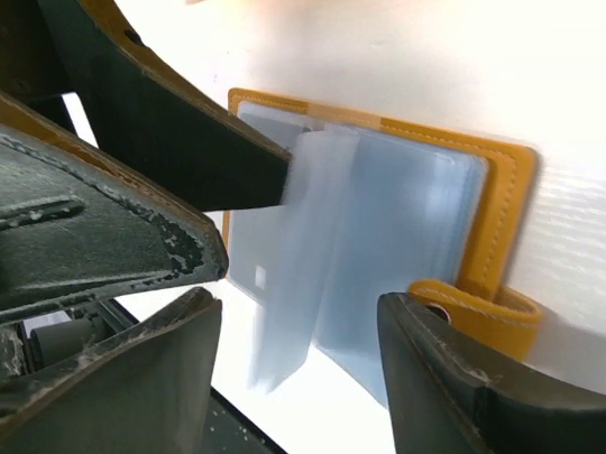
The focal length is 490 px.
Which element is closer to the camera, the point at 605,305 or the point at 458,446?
the point at 458,446

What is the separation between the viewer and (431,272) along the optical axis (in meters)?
0.16

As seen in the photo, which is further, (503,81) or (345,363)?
(345,363)

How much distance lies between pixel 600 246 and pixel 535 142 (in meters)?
0.03

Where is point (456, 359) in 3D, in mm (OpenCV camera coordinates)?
(28, 24, 88)

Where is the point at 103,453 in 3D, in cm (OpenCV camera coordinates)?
(-2.6, 3.0, 6.3)

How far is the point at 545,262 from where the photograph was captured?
0.14 meters

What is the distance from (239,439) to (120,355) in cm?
23.2

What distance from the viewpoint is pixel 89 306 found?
49.0 centimetres

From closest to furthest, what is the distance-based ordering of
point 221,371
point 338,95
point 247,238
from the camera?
point 338,95
point 247,238
point 221,371

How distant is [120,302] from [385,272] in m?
0.35

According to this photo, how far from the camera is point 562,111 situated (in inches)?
5.17

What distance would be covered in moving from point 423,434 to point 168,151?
0.403 ft

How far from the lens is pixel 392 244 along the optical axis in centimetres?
17.1

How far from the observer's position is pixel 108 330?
0.46 m

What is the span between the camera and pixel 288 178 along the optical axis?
15.8 cm

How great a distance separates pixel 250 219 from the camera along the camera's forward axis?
0.793ft

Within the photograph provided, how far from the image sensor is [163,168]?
6.73 inches

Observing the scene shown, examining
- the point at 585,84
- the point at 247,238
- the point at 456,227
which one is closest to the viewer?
the point at 585,84

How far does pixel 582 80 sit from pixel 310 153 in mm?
93

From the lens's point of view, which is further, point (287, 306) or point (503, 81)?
point (287, 306)

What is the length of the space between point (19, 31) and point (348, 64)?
116mm

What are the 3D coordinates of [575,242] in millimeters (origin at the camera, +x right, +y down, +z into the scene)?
(75, 4, 132)
